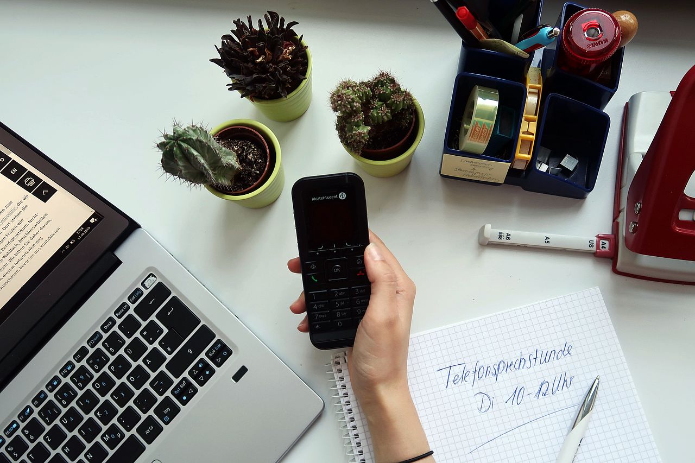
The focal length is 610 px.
Prompt: would the red pencil sharpener be more than 7.5 cm across
A) No B) Yes
Response: A

Prompt: Planning a pinch grasp: is the green plant pot with cactus at x=226, y=160 narrower than the 8 cm finger gap?
A) No B) Yes
Response: B

Prompt: how long is the cordless phone
A) 8 cm B) 13 cm C) 5 cm
Response: B

Prompt: How wide is the cordless phone, so I know how far to open the claw?
A) 3 cm B) 9 cm C) 16 cm D) 5 cm
Response: D

Prompt: For the terracotta inner pot at x=258, y=141, is its width over 9 cm?
A) No B) Yes
Response: A

